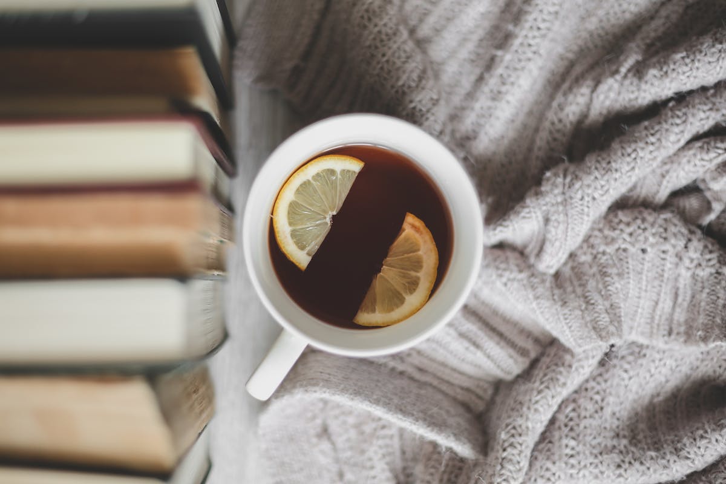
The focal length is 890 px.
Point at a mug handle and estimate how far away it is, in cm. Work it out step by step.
Position in the image: (275, 365)
Edges: (253, 396), (296, 336)
Apparent size = √((296 − 253)² + (396 − 336)²) = 74 px
True size ≈ 3.0 cm
Depth = focal length × true size / apparent size = 890 × 3.0 / 74 = 36.1 cm
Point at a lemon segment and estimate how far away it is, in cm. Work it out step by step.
Position in the image: (402, 277)
Edges: (376, 325), (427, 228)
Apparent size = √((427 − 376)² + (325 − 228)²) = 110 px
True size ≈ 4.6 cm
Depth = focal length × true size / apparent size = 890 × 4.6 / 110 = 37.2 cm
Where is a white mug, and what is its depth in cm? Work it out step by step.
Position in the image: (305, 320)
Edges: (261, 399), (427, 135)
Apparent size = √((427 − 261)² + (399 − 135)²) = 312 px
True size ≈ 12.5 cm
Depth = focal length × true size / apparent size = 890 × 12.5 / 312 = 35.7 cm
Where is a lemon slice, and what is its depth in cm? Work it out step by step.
Position in the image: (311, 204)
Edges: (284, 253), (340, 155)
Apparent size = √((340 − 284)² + (253 − 155)²) = 113 px
True size ≈ 4.7 cm
Depth = focal length × true size / apparent size = 890 × 4.7 / 113 = 37.0 cm
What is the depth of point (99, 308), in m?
0.309
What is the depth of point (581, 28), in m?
0.389
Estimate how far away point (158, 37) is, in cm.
31.8
